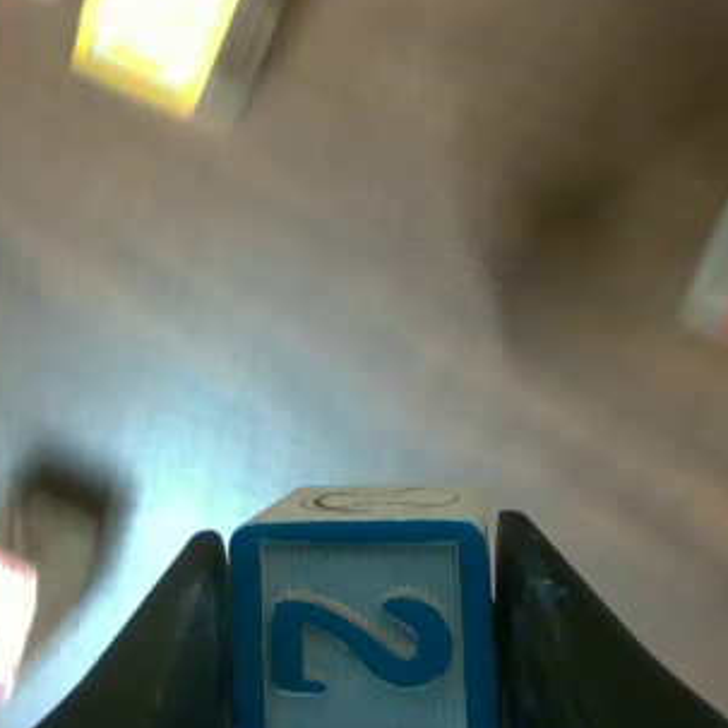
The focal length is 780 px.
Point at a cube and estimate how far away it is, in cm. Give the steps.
Pixel: (361, 580)
Edge pixels: (234, 612), (491, 612)
Apparent span = 491 − 234 = 257 px
Actual span ≈ 2.7 cm
Depth = focal length × actual span / apparent span = 780 × 2.7 / 257 = 8.2 cm
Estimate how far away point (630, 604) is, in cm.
18.6
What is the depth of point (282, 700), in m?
0.081
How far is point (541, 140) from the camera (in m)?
0.179
